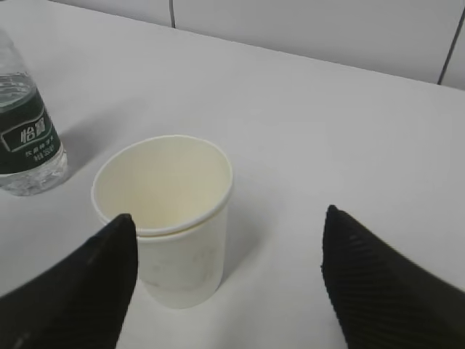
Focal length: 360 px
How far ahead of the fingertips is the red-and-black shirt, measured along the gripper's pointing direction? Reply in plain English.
I can't see the red-and-black shirt here.

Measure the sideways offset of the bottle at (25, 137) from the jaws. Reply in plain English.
Roughly 15 cm left.

